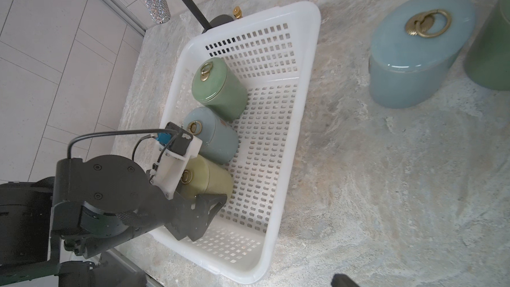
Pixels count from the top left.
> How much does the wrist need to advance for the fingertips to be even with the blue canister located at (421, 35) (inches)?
6.5
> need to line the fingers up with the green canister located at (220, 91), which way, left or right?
left
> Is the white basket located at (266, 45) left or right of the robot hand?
right
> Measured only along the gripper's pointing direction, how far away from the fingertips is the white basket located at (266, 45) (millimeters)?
314
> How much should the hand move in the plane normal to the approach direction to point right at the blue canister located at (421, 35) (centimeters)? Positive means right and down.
[17.9, -11.3]
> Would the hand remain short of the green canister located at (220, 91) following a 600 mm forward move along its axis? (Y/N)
N
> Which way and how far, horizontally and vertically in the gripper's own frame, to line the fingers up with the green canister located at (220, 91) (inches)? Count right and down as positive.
[-1.4, -1.9]
